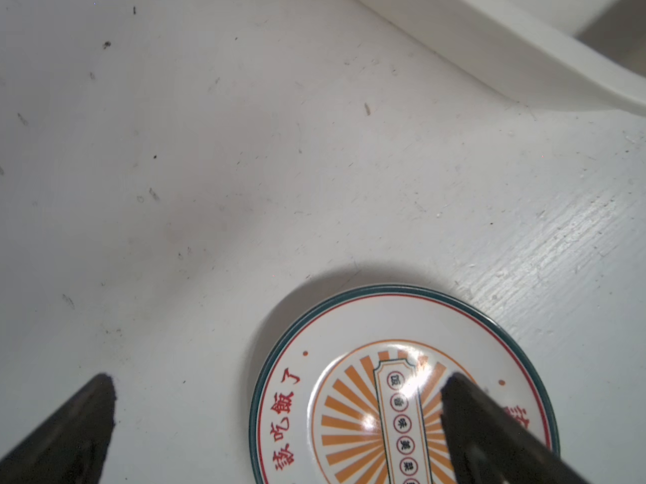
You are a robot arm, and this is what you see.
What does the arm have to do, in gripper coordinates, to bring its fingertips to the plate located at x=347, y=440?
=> Right 4.8 cm, down 14.3 cm, forward 6.8 cm
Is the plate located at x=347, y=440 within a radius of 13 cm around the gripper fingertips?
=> No
